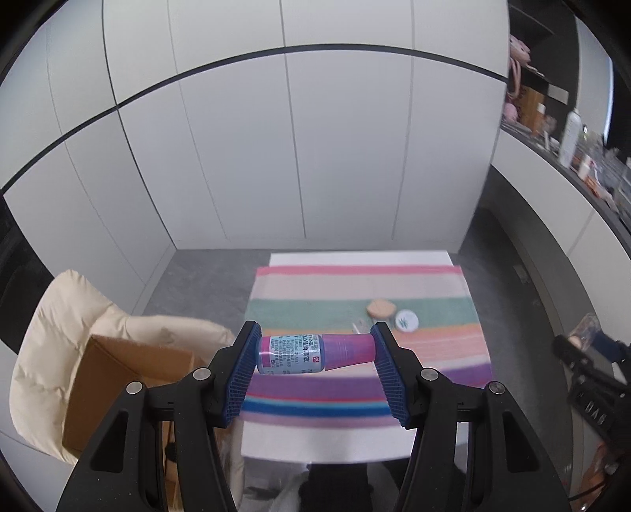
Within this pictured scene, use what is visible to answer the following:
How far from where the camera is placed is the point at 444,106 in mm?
691

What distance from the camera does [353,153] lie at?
36.03 inches

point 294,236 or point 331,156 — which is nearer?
point 331,156

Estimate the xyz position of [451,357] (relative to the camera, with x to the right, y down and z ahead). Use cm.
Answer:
(30.6, 20.3, 44.9)

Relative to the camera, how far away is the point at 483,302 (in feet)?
3.351

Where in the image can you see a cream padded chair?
[66,311]

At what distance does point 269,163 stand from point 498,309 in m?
1.335

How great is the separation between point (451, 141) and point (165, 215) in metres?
1.540

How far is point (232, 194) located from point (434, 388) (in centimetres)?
120.3

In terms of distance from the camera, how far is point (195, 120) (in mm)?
819

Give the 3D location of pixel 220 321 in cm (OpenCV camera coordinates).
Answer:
(-44.3, 25.8, 106.8)

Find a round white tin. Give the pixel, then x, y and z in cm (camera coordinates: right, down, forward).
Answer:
(405, 320), at (20.7, 12.2, 51.3)

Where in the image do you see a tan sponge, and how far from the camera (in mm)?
[378,307], 527 mm

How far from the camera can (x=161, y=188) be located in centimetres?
108.9

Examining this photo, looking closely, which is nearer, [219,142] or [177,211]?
[219,142]

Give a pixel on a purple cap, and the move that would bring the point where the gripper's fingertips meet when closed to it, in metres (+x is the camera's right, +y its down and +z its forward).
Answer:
(348, 350), offset (0.016, 0.004, -0.025)

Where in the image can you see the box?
[118, 377]

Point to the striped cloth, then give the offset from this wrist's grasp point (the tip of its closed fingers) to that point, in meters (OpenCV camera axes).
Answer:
[355,282], offset (0.106, 0.007, 0.481)

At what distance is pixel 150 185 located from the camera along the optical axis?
1.072m

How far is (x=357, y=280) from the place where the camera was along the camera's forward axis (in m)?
0.617

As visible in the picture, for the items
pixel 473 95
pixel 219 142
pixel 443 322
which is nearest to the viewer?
pixel 443 322

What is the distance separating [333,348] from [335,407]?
0.384 metres

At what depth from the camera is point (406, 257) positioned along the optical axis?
661 mm
